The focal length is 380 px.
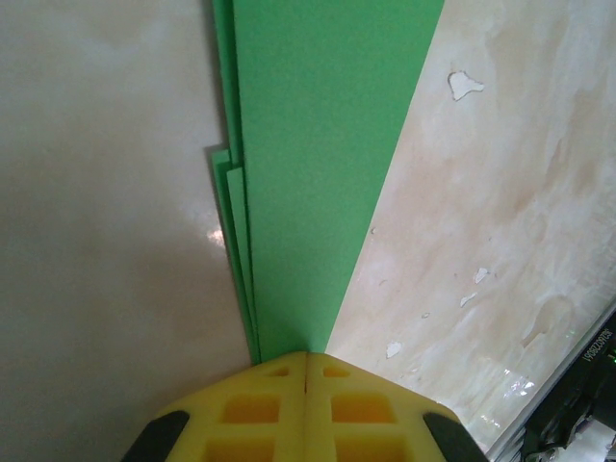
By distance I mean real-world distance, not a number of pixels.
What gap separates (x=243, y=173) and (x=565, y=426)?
33.7 centimetres

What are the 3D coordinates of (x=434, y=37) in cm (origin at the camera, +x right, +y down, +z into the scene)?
(3.0, -4.5, 8.5)

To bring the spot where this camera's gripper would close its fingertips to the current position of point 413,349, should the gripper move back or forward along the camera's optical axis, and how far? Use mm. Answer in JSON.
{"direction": "forward", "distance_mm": 33}

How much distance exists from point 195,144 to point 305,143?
0.066ft

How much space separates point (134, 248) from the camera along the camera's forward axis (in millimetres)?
60

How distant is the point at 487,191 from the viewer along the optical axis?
12.2cm

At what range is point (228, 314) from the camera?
7.6cm

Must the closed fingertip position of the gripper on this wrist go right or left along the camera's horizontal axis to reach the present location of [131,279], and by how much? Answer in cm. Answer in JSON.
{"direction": "left", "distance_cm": 2.9}

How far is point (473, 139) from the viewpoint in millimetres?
107

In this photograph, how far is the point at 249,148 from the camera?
6.4 cm

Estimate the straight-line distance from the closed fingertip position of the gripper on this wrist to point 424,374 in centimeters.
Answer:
6.5

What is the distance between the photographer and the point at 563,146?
147 mm

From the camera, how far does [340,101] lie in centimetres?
7.2

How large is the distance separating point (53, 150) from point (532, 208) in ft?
0.518

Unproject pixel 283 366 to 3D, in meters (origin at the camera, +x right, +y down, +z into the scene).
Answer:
(-0.004, 0.029, 0.082)

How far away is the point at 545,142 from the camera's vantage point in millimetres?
136

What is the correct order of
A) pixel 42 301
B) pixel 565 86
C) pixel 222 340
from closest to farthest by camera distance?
pixel 42 301, pixel 222 340, pixel 565 86

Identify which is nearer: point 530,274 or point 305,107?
point 305,107

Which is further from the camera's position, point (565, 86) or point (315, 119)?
point (565, 86)

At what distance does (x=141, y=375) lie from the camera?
2.69 inches

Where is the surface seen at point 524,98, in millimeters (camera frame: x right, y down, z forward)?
(70, -43, 118)

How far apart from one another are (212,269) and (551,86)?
127mm

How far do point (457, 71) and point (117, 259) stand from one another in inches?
3.48

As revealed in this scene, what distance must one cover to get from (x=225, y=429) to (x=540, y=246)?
161 mm

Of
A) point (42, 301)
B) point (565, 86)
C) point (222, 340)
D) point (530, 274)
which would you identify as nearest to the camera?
point (42, 301)

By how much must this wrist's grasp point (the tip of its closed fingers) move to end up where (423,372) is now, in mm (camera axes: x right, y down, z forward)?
(43, 16, 43)
